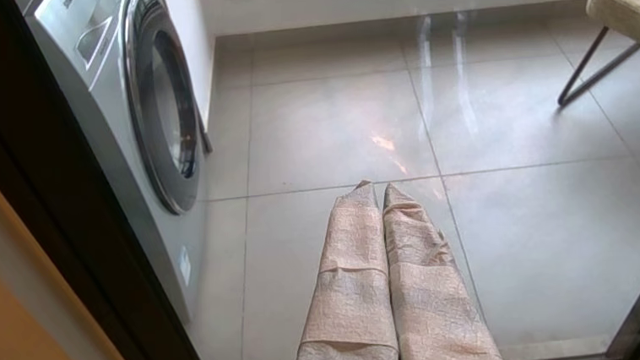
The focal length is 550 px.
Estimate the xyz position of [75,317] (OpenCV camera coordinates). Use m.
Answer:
(-0.349, 0.199, 0.782)

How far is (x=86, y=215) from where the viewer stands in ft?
2.259

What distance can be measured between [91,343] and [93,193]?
288mm

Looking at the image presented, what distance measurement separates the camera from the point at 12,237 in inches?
26.10

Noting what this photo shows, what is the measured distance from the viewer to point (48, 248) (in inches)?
28.07

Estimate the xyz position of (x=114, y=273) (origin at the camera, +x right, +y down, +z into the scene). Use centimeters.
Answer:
(-28.5, 13.3, 76.6)

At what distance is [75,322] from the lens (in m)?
0.779

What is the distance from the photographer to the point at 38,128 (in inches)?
23.61

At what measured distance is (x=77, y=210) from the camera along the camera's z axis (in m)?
0.680

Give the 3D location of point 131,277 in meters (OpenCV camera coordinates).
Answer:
(-0.265, 0.141, 0.776)

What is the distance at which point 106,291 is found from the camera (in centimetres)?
79.1

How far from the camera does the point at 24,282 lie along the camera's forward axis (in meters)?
0.673

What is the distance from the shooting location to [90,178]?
0.652m
